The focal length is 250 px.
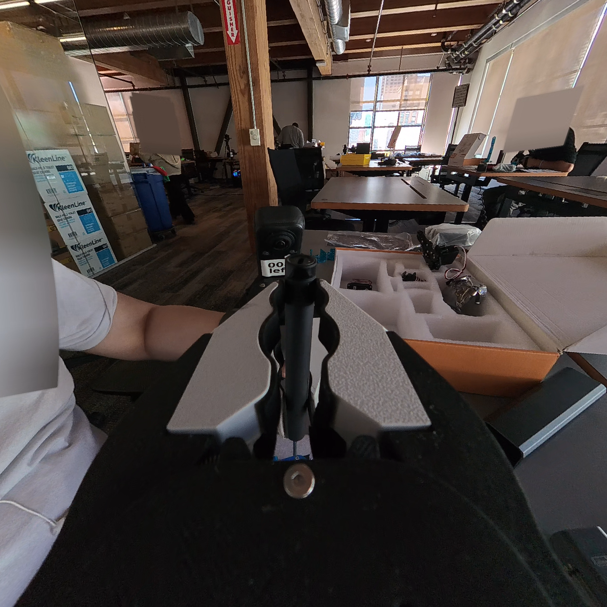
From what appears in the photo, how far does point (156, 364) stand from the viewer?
0.532 m

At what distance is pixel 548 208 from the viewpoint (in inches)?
65.75

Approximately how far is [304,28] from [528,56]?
13.939ft

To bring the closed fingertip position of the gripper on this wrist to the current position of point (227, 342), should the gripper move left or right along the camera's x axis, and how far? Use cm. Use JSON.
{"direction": "left", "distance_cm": 2.5}

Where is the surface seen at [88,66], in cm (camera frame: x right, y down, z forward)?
(-188.7, -207.9, 223.7)

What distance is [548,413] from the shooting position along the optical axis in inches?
11.10

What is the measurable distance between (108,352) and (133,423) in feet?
1.289

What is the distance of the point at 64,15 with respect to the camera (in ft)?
6.733

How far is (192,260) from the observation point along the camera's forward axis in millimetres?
2727

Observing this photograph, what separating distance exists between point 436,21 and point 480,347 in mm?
7625

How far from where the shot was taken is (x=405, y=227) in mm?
2740

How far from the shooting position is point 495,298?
1.469 ft

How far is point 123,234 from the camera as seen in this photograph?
2676 mm

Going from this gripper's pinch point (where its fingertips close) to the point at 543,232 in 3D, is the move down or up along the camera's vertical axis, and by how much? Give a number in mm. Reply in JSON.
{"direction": "up", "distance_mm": 135}

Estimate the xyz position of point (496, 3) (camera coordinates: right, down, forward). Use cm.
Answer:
(341.1, -532.0, 450.9)

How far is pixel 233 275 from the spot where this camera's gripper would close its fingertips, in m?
2.326

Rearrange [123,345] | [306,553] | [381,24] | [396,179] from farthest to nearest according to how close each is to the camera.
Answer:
[381,24], [396,179], [123,345], [306,553]

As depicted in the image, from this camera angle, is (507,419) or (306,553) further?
(507,419)

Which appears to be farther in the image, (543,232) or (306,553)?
(543,232)

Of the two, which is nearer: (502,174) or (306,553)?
(306,553)

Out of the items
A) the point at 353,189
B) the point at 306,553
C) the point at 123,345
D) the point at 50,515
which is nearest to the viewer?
the point at 306,553

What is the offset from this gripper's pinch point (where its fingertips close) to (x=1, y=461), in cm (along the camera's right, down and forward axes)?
(-25.3, 14.6, 6.1)

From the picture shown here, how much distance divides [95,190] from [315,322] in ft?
10.089

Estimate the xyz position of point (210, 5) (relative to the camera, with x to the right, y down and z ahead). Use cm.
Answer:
(-174.5, -556.1, 475.8)

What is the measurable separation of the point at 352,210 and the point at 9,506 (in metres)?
1.391

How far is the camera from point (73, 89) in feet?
7.056
